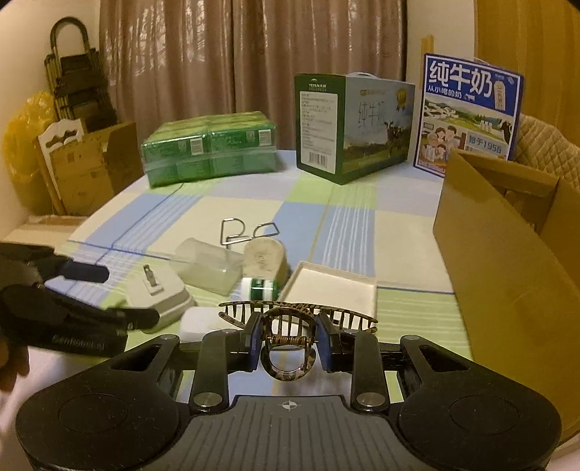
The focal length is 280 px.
Camera-to-point (94, 141) range, in centimeters? Round it. About 89 centimetres.
How far away does point (87, 318) sit from the point where this was shot, in centimeters? Round it. About 13 centimetres.
Who's farther from the camera here, point (151, 401) or point (93, 189)? Point (93, 189).
Is the distance from the camera to point (264, 113) smaller than the distance from the camera to point (325, 87)? Yes or no? No.
Please compute the straight-line distance between point (87, 318) and point (75, 108). (in centimeters) Round it. About 185 centimetres.
How far does the camera sit from point (75, 108), in centimeters? Round it. About 122 centimetres.
